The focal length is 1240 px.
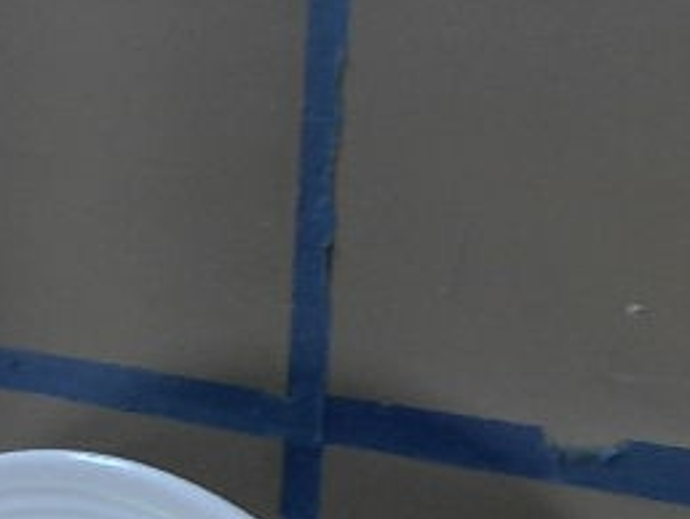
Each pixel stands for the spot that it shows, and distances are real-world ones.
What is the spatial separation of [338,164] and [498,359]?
0.173ft

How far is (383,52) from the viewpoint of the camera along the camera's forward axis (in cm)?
24.6

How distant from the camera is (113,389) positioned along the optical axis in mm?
286

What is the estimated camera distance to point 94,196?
29.1cm

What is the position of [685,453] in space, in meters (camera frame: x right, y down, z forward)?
(0.058, 0.033, 0.207)

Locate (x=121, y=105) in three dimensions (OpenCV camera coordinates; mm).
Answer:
(-49, -33, 286)

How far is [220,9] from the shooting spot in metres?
0.270

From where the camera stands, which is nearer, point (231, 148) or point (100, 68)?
point (231, 148)

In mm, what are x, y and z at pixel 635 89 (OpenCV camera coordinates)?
(50, -29, 215)

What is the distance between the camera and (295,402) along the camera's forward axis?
25.6 cm

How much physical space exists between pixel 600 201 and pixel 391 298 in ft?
0.155

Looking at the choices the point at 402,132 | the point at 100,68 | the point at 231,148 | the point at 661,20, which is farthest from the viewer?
the point at 100,68

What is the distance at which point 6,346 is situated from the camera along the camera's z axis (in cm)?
30.8

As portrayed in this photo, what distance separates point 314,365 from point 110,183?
2.69 inches

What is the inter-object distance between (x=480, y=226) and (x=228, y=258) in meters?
0.061

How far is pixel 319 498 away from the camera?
0.827 feet

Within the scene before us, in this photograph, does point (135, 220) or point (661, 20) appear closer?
point (661, 20)

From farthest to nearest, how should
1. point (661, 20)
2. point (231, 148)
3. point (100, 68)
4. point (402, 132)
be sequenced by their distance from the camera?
point (100, 68) → point (231, 148) → point (402, 132) → point (661, 20)

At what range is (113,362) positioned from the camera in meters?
0.287

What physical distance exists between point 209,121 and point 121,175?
0.028 meters

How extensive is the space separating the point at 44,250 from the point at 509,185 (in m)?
0.123

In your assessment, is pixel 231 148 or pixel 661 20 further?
pixel 231 148

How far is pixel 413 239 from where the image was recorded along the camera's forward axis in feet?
0.789
